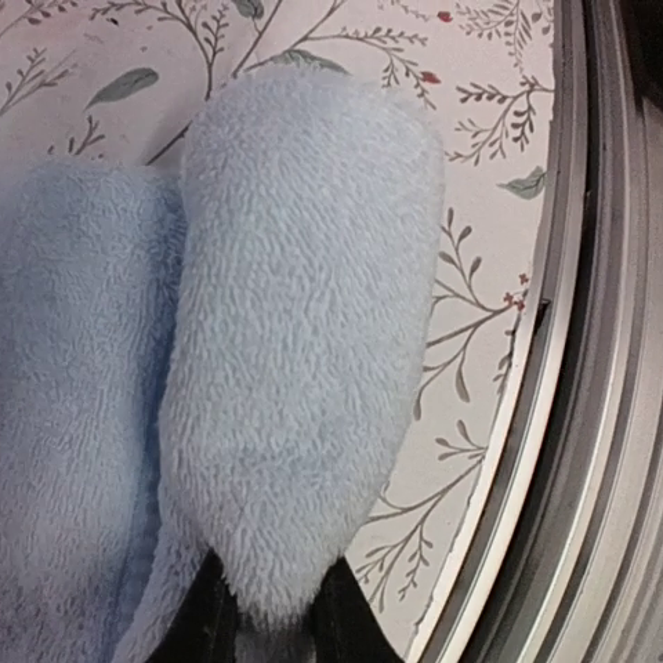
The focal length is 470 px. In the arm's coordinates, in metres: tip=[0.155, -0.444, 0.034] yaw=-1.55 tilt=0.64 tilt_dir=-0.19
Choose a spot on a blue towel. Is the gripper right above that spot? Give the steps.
Blue towel: at (33, 518)
Spot straight below the gripper: (258, 530)
Error right in the picture: about -0.056 m
Error up in the picture: about 0.006 m
Picture right, in the arm's axes = (cos(yaw), sin(yaw)) = (cos(-1.55), sin(-1.55)) = (0.021, -1.000)
Picture up, in the arm's axes = (-sin(yaw), cos(yaw)) = (1.000, 0.021)
Move = error right * picture right + error up * picture up = -0.056 * (0.021, -1.000) + 0.006 * (1.000, 0.021) = (0.005, 0.056) m
Goal = tip + move = (0.155, -0.444) + (0.005, 0.056) = (0.160, -0.388) m
Length of the move = sqrt(0.005^2 + 0.056^2) = 0.056 m
Lined up (within 0.02 m)? 0.056 >= 0.02, so no
